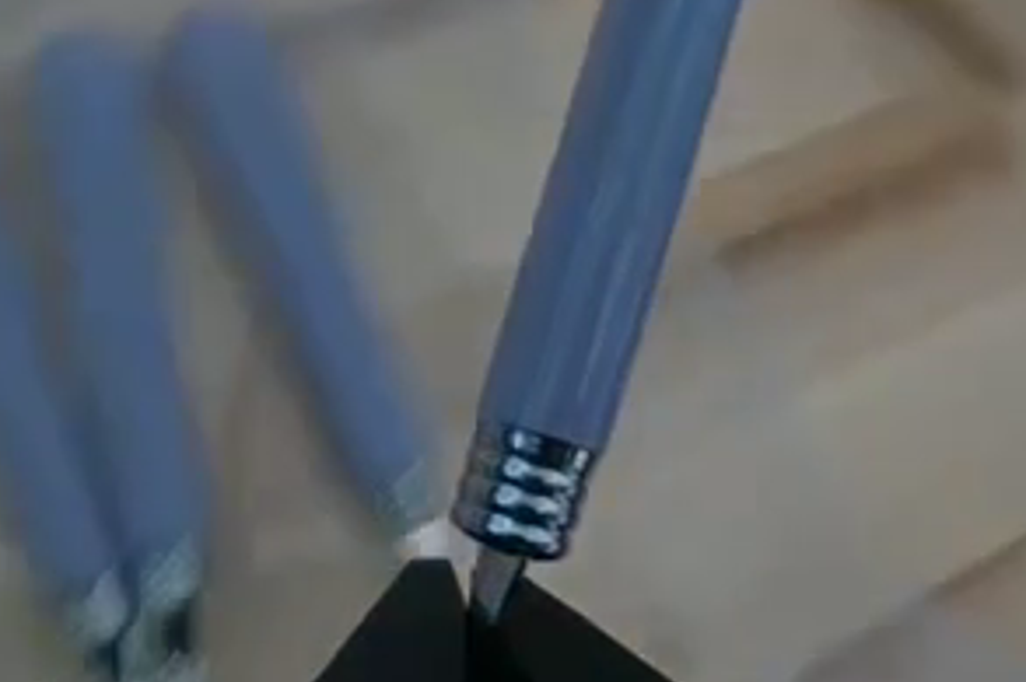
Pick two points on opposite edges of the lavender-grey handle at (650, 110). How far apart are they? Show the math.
Real size: about 1.1 cm
Edge pixels: (577, 88), (701, 126)
Size in the image = sqrt((701 - 577)^2 + (126 - 88)^2) = 130 px
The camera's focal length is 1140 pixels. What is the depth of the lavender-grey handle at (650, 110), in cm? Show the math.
Distance from the camera = focal length * real size / size in the image = 1140 * 1.1 / 130 = 9.6 cm
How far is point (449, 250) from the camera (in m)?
0.21
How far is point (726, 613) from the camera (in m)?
0.22
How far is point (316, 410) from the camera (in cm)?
20.1
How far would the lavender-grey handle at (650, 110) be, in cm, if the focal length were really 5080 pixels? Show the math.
Distance from the camera = focal length * real size / size in the image = 5080 * 1.1 / 130 = 43.0 cm
